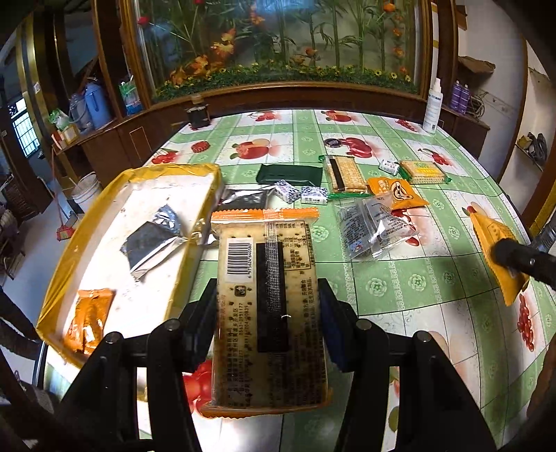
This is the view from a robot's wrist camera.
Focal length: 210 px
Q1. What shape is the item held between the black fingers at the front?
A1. It's a flat, upright rectangle.

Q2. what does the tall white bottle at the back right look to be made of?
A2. plastic, by the look of it

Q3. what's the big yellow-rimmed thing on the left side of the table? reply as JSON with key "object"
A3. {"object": "bin"}

Q4. Let me know the depth of the dark green packet @ (290, 173). Roughly is fine.
A4. Around 31 cm

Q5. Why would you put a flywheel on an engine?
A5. It stores rotational energy and smooths out the speed between power strokes.

Q6. The silver packet @ (152, 236) vs the orange pouch @ (396, 191), which is nearer the lens?
A6. The silver packet

Q7. How far away from the viewer does the point @ (342, 173) sit? Roughly is fine.
A7. Around 28 cm

Q8. how far apart the orange pouch @ (396, 191) and the point @ (342, 173)
Roughly is fine.
A8. Around 8 cm

